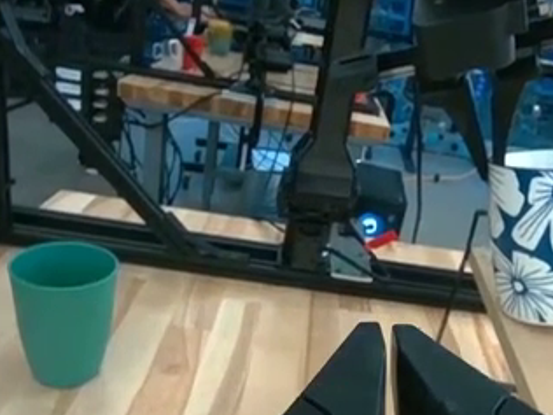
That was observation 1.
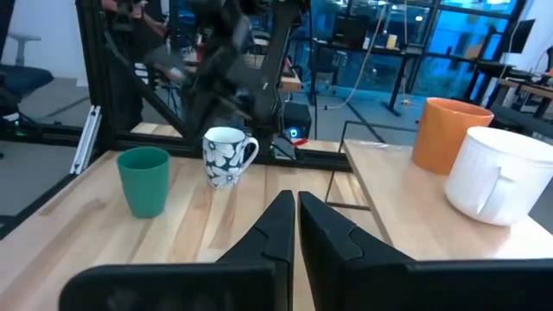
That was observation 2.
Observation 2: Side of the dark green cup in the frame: left.
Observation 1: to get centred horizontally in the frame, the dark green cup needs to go right.
